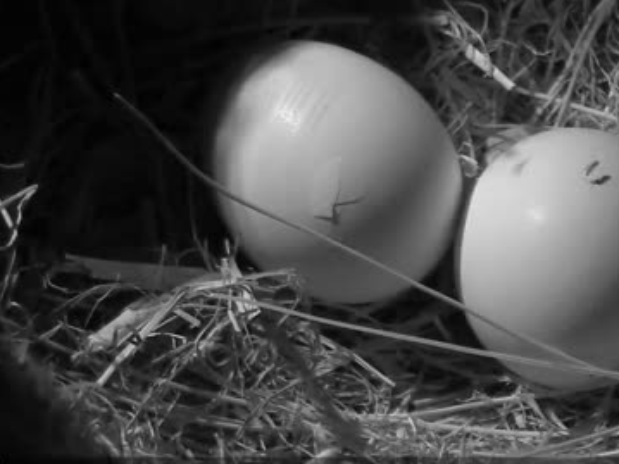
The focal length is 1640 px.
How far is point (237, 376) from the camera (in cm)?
38.8
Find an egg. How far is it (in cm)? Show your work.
Pixel: (335, 169)
Opposite edges: (245, 66), (425, 273)
Apparent span = sqrt((425 - 245)**2 + (273 - 66)**2) = 274 px
Physical span ~ 6.3 cm
Depth = focal length * physical span / apparent span = 1640 * 6.3 / 274 = 37.7 cm
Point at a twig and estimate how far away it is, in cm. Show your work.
Pixel: (323, 235)
Opposite edges: (116, 100), (592, 366)
Apparent span = sqrt((592 - 116)**2 + (366 - 100)**2) = 545 px
Physical span ~ 13.2 cm
Depth = focal length * physical span / apparent span = 1640 * 13.2 / 545 = 39.7 cm
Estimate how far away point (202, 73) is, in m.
0.42
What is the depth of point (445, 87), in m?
0.42
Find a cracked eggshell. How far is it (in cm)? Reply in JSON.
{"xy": [578, 252], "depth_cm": 36.4}
